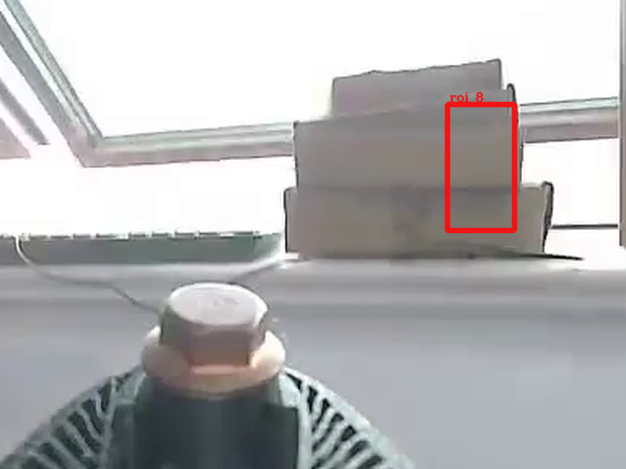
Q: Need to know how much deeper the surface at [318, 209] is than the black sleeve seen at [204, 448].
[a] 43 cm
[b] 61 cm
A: [a]
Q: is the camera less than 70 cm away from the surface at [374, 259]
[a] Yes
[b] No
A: [a]
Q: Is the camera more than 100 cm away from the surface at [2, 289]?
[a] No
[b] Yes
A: [a]
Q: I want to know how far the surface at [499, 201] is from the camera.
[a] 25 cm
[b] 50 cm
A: [b]
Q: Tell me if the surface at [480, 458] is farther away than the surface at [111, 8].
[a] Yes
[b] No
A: [b]
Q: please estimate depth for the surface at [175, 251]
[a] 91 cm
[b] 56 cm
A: [b]
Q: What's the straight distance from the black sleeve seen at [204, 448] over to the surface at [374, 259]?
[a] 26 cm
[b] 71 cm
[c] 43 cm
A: [c]
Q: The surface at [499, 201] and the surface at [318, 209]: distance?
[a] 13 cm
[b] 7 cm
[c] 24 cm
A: [a]
